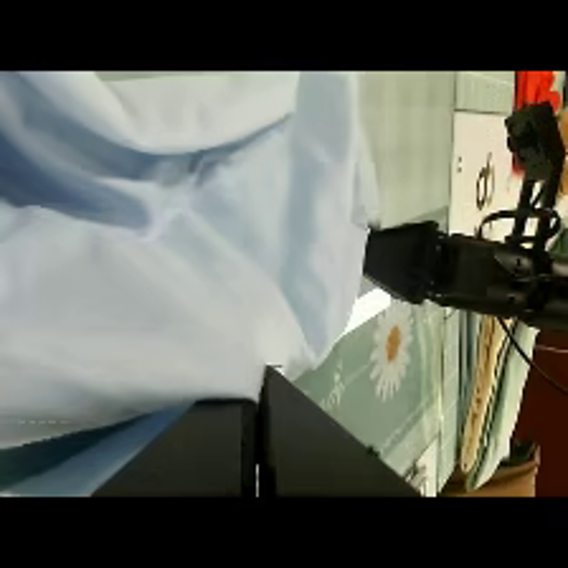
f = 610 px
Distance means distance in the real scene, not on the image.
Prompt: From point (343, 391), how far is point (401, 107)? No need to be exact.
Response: 280 mm.

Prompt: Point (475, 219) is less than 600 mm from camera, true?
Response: Nope.

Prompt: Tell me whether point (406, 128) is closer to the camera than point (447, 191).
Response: Yep.

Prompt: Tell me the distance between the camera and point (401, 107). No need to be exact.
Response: 593 mm.

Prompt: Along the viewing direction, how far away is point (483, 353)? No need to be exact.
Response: 934 mm.

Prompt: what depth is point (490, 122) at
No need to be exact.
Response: 844 mm.

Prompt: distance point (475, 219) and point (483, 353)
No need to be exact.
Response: 220 mm.

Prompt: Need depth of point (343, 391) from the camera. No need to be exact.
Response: 572 mm.

